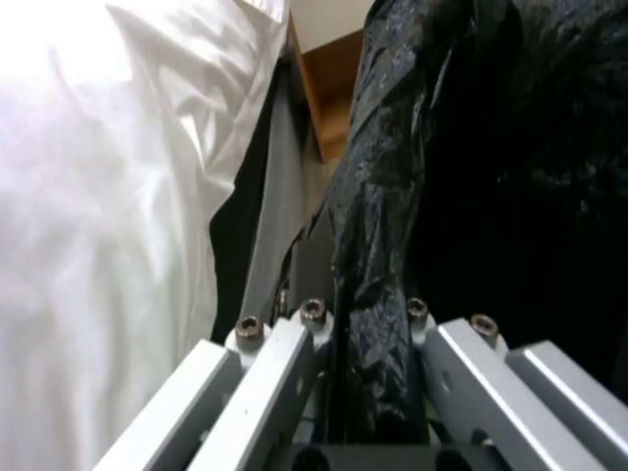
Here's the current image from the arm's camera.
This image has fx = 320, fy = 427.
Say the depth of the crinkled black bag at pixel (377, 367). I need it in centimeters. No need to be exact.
9 centimeters
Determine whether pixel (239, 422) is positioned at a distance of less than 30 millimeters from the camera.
no
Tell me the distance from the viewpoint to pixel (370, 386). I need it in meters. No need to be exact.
0.09 meters
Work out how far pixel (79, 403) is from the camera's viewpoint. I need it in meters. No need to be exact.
0.17 meters
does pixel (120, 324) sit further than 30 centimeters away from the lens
no
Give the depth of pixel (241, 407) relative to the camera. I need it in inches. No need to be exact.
3 inches
